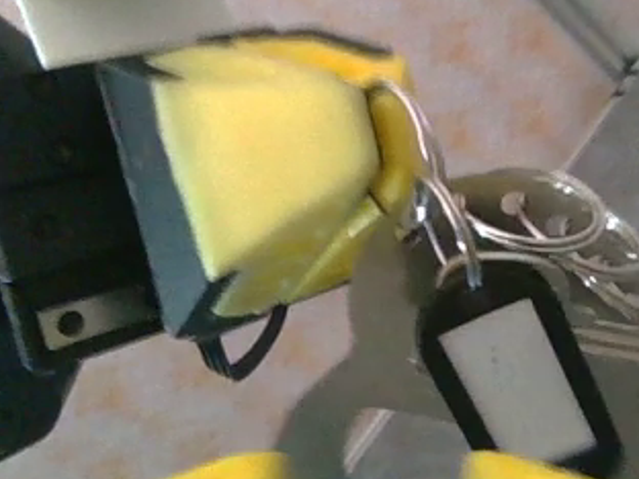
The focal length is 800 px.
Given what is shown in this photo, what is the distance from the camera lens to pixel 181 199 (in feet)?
0.462

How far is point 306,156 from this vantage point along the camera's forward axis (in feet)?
0.420

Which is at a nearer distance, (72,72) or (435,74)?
(72,72)

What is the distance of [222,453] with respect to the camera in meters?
0.858

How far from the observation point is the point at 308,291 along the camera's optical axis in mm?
175

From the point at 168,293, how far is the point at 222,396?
70.3cm

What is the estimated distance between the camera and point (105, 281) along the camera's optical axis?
190 mm

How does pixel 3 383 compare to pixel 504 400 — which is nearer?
pixel 504 400

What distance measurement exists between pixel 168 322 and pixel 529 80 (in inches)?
30.31

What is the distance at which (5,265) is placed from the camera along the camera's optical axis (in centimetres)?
17.8

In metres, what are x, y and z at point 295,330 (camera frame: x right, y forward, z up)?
(-0.023, 0.853, -0.095)

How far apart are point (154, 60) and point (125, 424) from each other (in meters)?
0.717

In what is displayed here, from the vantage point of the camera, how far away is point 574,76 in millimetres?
879

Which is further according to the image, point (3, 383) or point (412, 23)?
point (412, 23)

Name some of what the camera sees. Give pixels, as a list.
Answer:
- keyring (533, 205)

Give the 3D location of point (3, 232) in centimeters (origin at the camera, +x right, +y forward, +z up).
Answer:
(-6.8, 17.7, 0.2)

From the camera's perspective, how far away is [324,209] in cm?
13.0

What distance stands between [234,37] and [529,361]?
0.335ft
